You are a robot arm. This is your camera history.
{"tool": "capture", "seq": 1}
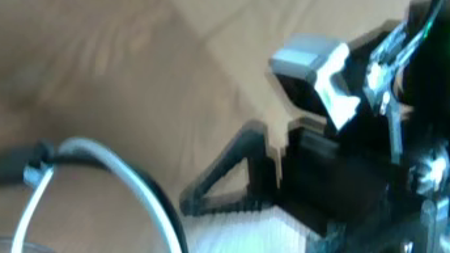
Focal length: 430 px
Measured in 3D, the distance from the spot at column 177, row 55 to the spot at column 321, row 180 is 536 mm.
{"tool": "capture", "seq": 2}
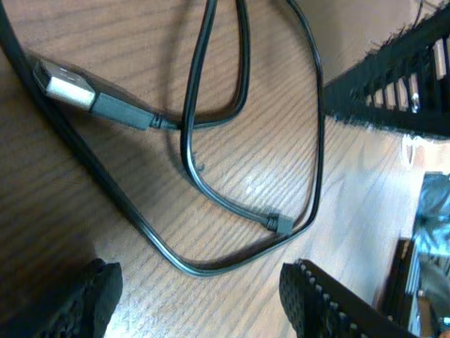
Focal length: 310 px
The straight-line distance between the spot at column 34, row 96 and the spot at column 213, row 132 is 78 mm.
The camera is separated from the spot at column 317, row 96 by 241 mm.
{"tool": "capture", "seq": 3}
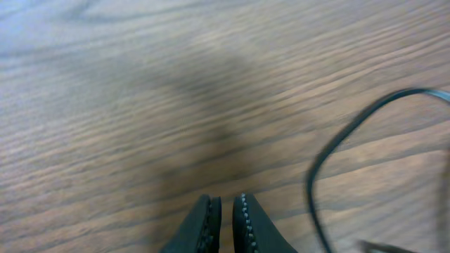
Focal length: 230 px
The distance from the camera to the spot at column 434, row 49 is 179 mm.
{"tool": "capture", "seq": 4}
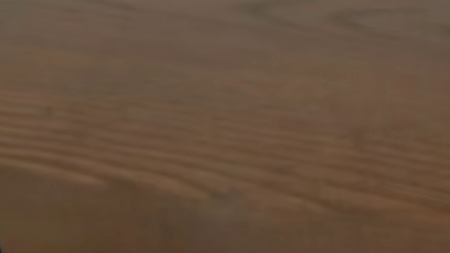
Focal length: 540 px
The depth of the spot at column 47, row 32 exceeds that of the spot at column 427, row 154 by 101 mm.
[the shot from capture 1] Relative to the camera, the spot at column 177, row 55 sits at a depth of 763 mm.
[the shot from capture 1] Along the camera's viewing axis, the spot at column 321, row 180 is 272 mm out.
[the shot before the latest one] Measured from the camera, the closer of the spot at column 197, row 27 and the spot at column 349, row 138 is the spot at column 349, row 138.
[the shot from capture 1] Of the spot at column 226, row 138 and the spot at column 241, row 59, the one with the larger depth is the spot at column 241, row 59.
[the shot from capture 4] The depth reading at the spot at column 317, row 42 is 478 mm.
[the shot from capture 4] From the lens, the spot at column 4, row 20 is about 482 mm away.
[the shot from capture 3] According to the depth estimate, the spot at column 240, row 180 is 144 mm from the camera.
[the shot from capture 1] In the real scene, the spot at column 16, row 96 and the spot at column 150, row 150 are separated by 185 mm, point to point.
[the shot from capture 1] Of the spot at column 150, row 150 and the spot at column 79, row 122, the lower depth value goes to the spot at column 79, row 122.
